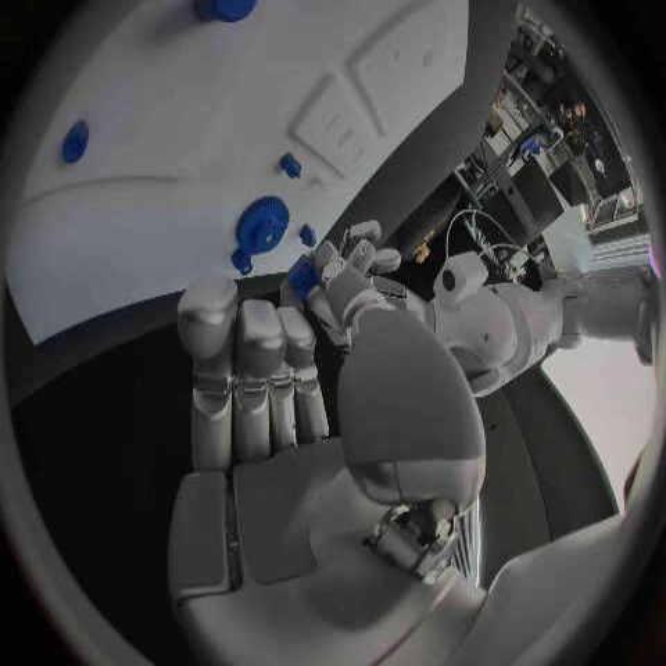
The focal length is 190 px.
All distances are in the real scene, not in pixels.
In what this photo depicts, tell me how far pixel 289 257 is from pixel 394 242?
105.8 centimetres

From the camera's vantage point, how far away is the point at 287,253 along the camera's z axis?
273 mm

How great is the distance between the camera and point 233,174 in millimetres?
116

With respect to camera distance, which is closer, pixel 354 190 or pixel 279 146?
pixel 279 146

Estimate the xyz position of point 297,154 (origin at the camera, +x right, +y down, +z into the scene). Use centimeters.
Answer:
(-2.7, -13.0, 14.0)

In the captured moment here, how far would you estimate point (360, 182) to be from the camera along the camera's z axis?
238 mm

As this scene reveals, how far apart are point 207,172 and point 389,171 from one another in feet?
0.93

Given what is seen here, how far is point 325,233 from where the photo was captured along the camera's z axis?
301 mm

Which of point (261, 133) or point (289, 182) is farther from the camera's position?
point (289, 182)

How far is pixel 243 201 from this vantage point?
145 mm

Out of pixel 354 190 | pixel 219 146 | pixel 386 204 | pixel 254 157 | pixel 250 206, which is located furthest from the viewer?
pixel 386 204

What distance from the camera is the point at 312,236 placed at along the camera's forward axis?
24.1 centimetres

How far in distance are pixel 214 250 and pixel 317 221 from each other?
5.85 inches

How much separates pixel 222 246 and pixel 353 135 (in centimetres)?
16.2

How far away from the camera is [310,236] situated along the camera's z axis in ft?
0.79

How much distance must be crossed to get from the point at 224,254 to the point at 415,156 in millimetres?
343

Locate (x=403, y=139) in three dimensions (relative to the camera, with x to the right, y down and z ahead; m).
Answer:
(0.106, -0.216, 0.196)

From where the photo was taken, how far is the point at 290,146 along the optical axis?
12.9 centimetres

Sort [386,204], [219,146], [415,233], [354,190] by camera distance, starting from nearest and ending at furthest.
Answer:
1. [219,146]
2. [354,190]
3. [386,204]
4. [415,233]

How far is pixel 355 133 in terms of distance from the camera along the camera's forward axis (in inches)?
5.84

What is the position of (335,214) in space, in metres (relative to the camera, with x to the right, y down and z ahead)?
(0.012, -0.147, 0.270)

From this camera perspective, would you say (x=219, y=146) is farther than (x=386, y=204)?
No
